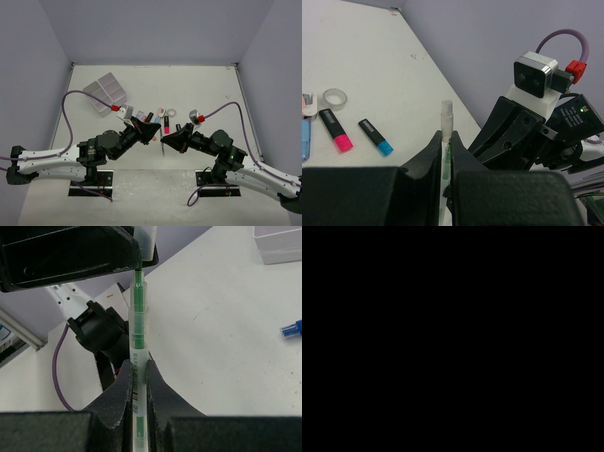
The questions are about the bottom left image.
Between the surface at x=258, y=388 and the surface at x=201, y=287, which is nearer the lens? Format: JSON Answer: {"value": "surface at x=258, y=388"}
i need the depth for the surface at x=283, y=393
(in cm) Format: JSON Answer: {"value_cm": 37.5}
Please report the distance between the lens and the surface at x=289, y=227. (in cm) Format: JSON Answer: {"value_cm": 49.2}
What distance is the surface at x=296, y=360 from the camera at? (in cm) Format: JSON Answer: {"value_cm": 39.2}
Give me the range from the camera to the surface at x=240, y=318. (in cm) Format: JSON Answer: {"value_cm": 49.1}
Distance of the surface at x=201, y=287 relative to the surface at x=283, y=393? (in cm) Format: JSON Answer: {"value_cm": 30.1}
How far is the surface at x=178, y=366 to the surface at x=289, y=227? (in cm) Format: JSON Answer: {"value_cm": 33.3}
